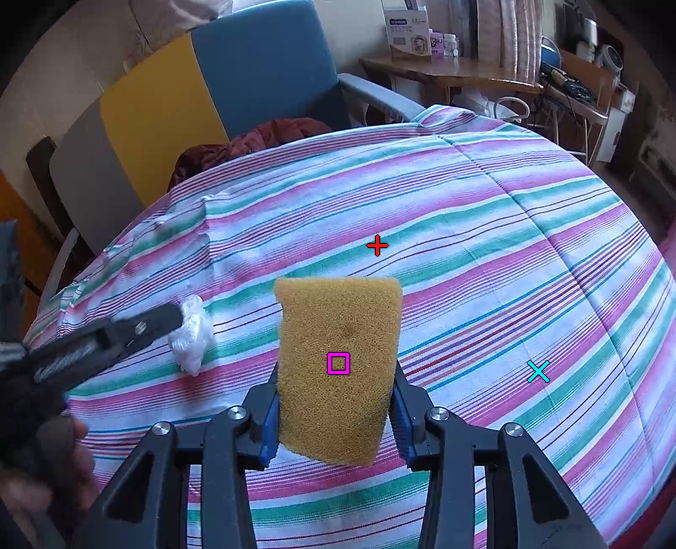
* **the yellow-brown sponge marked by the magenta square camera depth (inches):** 3.9
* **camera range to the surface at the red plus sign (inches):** 8.6
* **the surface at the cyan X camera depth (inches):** 5.4
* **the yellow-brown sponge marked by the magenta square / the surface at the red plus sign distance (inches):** 5.6
